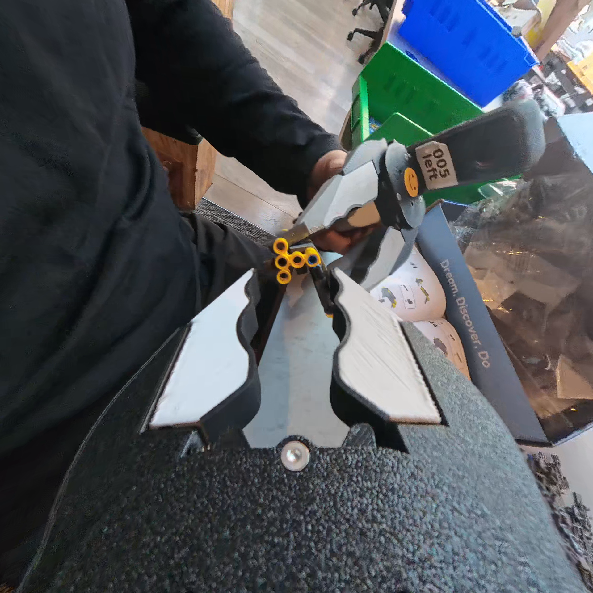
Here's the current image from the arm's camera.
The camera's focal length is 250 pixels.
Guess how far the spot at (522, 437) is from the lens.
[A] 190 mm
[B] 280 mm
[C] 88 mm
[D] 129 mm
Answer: B
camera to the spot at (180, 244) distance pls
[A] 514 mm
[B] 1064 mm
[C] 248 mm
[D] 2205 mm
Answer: C
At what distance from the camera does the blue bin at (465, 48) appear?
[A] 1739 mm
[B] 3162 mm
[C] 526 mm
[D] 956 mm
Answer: C
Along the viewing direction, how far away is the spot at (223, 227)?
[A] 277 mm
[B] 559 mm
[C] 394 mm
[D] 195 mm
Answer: C
